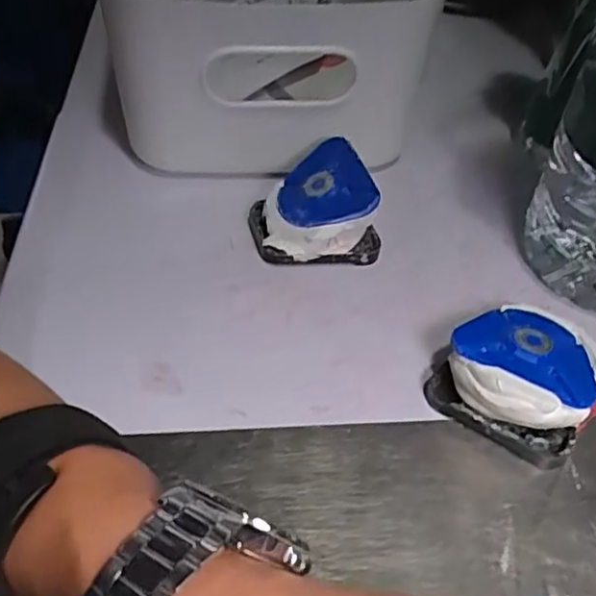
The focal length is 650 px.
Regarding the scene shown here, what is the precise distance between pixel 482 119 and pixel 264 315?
0.865 feet

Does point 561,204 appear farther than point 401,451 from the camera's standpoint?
Yes

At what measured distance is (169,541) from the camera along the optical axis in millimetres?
164

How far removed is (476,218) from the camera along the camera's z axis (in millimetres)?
414

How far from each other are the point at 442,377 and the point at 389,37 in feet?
0.622

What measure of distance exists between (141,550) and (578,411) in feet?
0.635

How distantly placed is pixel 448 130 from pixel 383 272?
0.174 meters

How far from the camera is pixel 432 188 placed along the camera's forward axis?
0.430 metres

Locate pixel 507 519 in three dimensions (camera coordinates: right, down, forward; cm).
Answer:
(8.6, 9.1, 26.5)

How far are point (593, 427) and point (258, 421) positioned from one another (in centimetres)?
15.7

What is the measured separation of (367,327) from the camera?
1.109ft

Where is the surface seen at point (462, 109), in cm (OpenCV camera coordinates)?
(12.9, -14.7, 50.3)

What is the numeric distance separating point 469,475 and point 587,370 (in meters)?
0.072

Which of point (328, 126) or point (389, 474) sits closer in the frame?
point (389, 474)

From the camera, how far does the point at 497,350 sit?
0.291 m

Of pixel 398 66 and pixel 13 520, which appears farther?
pixel 398 66

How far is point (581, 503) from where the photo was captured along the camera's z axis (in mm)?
271

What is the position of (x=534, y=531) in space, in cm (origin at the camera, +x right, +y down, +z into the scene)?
(9.6, 9.5, 26.2)

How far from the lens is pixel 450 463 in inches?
11.09

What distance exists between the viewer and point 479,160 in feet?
1.489

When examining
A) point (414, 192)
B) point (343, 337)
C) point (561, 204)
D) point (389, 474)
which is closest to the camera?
point (389, 474)

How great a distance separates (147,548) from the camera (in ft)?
0.533

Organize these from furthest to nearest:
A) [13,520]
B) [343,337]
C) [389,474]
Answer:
[343,337], [389,474], [13,520]
